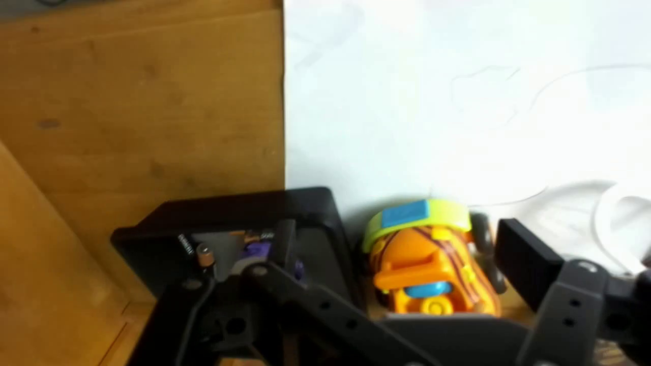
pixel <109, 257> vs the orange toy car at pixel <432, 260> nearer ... orange toy car at pixel <432, 260>
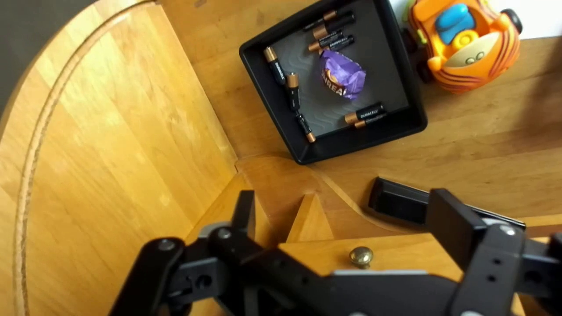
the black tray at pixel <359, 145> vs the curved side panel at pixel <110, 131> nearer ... curved side panel
